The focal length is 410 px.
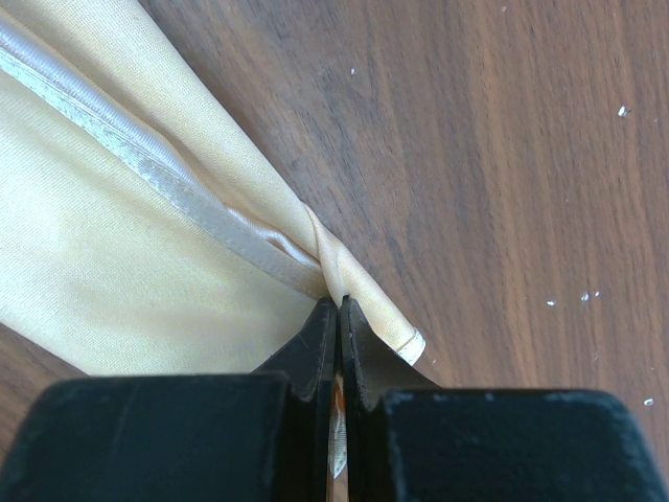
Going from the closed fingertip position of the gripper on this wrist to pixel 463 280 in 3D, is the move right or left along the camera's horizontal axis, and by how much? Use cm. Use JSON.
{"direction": "right", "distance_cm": 5.2}

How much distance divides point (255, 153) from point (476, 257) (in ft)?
0.320

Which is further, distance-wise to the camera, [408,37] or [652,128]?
[652,128]

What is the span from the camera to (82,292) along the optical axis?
0.121m

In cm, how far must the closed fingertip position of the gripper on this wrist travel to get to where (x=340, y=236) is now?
2.5

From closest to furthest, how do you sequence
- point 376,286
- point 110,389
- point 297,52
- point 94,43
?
point 110,389, point 94,43, point 297,52, point 376,286

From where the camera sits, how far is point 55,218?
0.113 m

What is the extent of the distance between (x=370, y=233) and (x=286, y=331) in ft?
0.153

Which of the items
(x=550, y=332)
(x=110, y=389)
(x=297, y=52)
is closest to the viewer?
(x=110, y=389)

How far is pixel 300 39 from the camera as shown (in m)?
0.126

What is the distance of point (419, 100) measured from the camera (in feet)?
0.467

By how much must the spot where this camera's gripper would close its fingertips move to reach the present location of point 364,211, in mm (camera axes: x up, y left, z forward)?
(34, -9, 0)

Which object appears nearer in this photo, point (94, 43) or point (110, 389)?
point (110, 389)

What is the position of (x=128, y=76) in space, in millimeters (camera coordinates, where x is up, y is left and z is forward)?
(49, 58, 110)

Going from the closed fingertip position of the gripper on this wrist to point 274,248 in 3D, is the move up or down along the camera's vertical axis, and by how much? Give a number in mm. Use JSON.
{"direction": "up", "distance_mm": 21}

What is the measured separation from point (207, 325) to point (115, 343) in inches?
1.10

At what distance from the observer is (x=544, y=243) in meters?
0.176

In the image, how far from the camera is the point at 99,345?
0.413 ft

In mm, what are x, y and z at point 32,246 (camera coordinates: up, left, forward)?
(3, 87, 114)

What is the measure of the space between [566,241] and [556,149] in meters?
0.041

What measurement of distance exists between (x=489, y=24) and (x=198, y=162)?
4.28 inches

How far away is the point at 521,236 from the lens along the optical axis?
0.172 metres

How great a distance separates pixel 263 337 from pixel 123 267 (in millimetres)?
51

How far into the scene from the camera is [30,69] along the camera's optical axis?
0.098 m

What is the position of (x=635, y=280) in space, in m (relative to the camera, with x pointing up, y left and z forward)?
(-0.011, -0.143, 0.199)

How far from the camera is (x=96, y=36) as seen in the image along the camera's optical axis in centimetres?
10.6

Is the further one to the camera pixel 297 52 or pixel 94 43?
pixel 297 52
